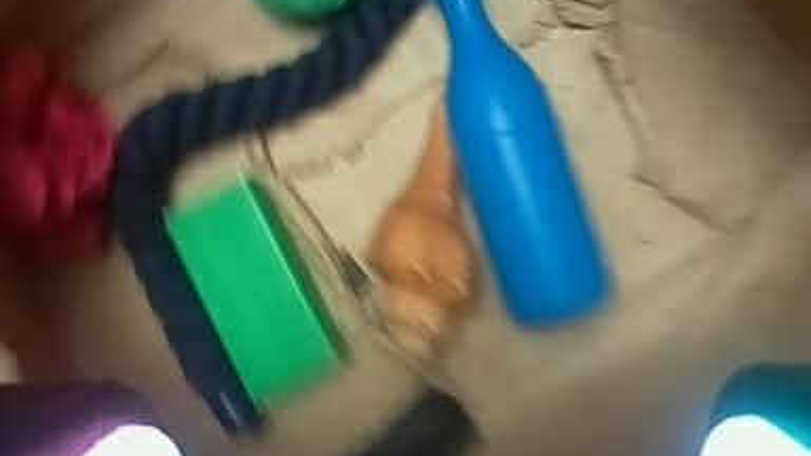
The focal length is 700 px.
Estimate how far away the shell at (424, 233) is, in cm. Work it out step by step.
True span ≈ 2.9 cm
Edges: (366, 245), (463, 226)
Span in the image = √((463 - 366)² + (245 - 226)²) = 99 px
Distance from the camera = focal length · true span / span in the image = 700 · 2.9 / 99 = 20.5 cm
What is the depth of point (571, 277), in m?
0.194
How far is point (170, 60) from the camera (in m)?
0.225
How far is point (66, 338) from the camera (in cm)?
22.7
